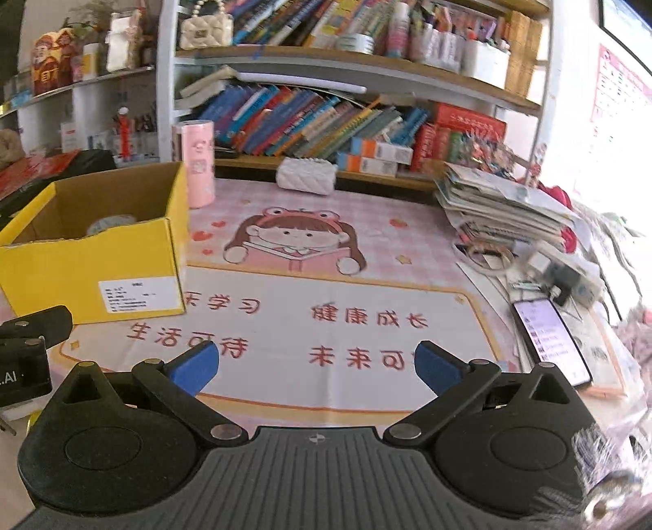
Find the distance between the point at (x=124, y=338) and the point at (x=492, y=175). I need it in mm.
Just about 702 millimetres.
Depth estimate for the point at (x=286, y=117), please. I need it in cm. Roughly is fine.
Roughly 68 centimetres from the viewpoint.
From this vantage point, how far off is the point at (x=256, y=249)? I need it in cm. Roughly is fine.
Close to 44 centimetres.
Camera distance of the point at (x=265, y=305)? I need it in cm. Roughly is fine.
The point at (x=265, y=305) sits about 34 centimetres away.
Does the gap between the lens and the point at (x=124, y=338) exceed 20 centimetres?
Yes.
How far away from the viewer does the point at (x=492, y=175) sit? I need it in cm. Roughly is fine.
Roughly 55 centimetres.
